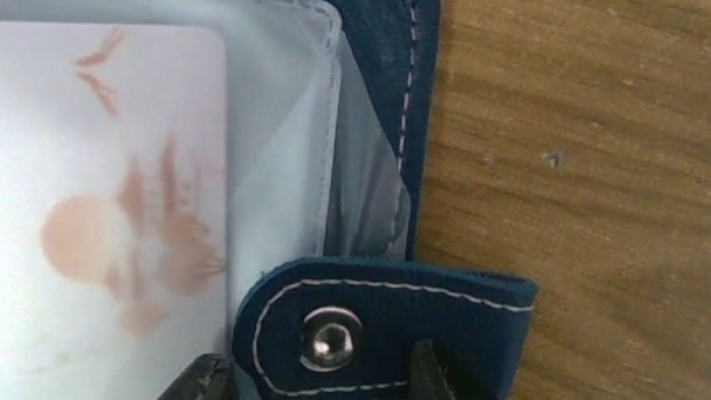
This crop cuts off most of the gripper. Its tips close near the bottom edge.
You're looking through the wrist camera. How would you move to aim straight at the spread card holder at (419, 100)?
Answer: right by 0.5 in and up by 1.6 in
